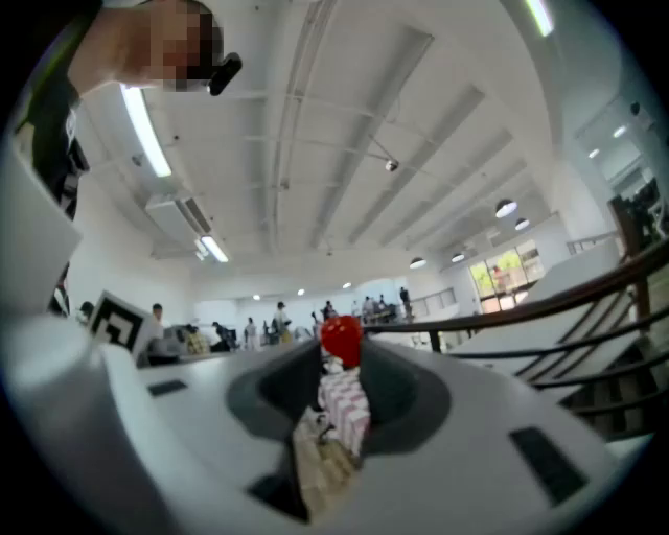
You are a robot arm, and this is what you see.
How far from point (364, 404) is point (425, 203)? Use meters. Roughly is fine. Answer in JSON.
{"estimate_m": 5.7}
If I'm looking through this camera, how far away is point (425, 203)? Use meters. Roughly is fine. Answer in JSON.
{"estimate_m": 4.7}
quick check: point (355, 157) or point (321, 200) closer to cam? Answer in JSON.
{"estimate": "point (355, 157)"}
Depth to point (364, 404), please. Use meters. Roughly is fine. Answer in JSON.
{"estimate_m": 0.6}
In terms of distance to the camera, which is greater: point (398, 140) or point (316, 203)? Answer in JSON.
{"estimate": "point (316, 203)"}
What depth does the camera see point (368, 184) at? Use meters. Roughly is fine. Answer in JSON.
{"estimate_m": 3.7}
